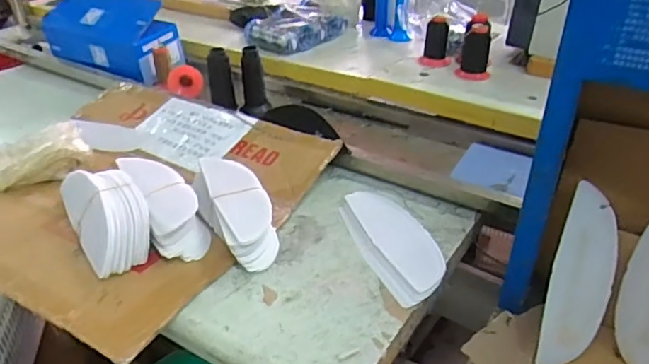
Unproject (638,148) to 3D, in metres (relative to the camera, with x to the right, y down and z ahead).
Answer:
(0.382, -0.040, 0.650)

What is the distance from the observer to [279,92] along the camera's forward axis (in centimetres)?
118.8

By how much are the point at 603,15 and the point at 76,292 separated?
25.82 inches

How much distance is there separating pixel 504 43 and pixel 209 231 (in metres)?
0.817

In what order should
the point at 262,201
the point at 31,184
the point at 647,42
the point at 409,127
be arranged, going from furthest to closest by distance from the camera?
1. the point at 409,127
2. the point at 31,184
3. the point at 262,201
4. the point at 647,42

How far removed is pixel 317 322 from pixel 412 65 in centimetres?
70.7

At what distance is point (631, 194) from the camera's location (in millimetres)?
669

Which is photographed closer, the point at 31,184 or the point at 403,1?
the point at 31,184

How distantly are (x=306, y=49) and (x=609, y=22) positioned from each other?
83.5 centimetres

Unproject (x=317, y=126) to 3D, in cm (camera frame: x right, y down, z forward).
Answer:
(-1.2, -9.8, 94.9)

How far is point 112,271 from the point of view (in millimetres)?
678

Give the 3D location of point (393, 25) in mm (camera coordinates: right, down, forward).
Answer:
(171, -385, 1329)

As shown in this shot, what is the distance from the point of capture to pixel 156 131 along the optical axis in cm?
100.1

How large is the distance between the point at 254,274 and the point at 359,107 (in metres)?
0.508

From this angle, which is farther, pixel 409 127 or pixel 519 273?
pixel 409 127

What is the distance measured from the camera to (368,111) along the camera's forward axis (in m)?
1.087

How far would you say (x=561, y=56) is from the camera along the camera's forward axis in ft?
1.787

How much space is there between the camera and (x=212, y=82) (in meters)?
1.093

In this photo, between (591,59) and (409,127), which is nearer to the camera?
(591,59)

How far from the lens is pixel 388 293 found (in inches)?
26.24

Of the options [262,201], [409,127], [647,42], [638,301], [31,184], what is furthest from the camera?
[409,127]

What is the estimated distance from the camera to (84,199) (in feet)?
2.482

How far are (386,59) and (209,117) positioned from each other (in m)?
0.432
